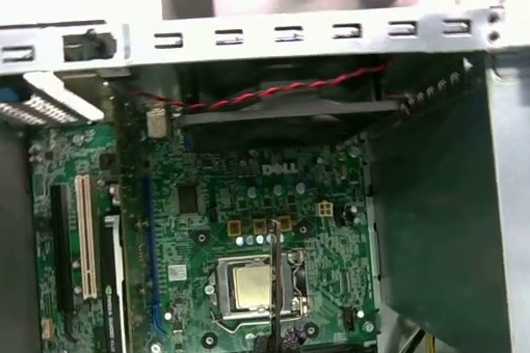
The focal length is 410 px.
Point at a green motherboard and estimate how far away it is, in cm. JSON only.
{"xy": [186, 215], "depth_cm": 30.3}
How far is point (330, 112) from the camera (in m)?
0.165
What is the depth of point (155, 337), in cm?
29.9
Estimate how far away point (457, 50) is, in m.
0.157
